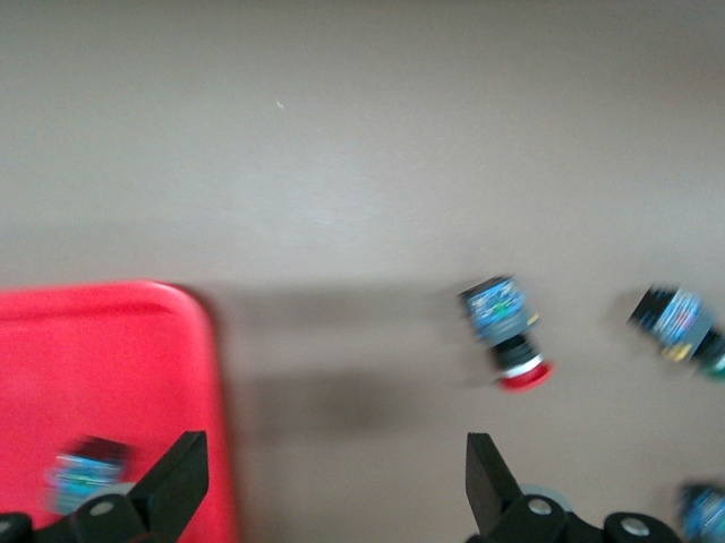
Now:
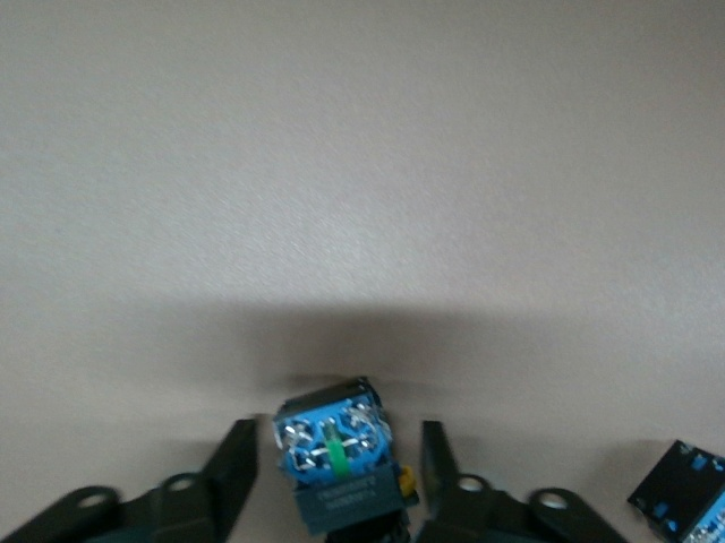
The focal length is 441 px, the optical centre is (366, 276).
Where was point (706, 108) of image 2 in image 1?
[656, 101]
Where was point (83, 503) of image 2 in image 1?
on the gripper
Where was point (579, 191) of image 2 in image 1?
[594, 156]
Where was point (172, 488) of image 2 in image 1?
on the gripper
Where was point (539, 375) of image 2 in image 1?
[582, 255]
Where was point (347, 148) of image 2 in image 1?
[472, 150]
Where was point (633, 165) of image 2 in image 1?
[621, 138]
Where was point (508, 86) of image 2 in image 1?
[551, 104]
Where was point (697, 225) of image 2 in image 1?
[656, 166]
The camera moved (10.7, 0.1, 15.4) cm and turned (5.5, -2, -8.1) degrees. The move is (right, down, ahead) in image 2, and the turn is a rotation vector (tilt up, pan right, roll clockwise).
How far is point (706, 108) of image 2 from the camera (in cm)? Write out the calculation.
Same point in image 1: (656, 101)
Lens distortion: small
Corrected for the turn = (656, 101) rotated by (-5.5, 2, 8.1) degrees = (689, 187)
Shift in y = 187 − 108 = 79 px
Pixels from centre = 187 − 276 = -89 px
Depth = (focal length × move down − pixels from centre × move ahead) ÷ shift = (441 × 0.1 − (-89) × 15.4) ÷ 79 = (44.1 − (-1370.6)) ÷ 79 = 1414.7 ÷ 79 = 17.9 cm
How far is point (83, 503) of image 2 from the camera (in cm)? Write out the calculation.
Same point in image 1: it moves with the camera, so can't triangulate
Depth by eye ≈ 10.2 cm
